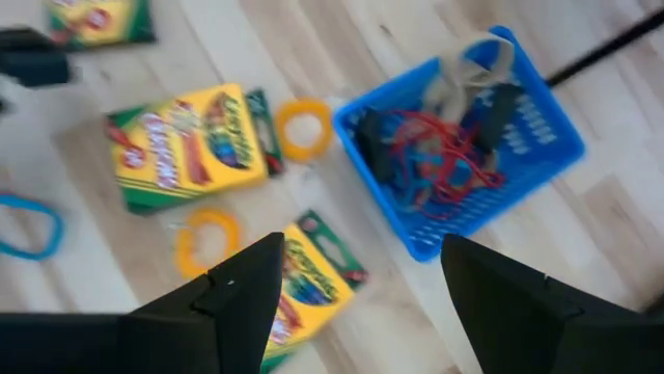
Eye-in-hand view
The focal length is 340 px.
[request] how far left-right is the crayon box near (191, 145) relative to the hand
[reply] About 4.3 inches left, I think.
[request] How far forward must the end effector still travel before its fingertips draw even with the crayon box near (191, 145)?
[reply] Estimated 5.2 inches.
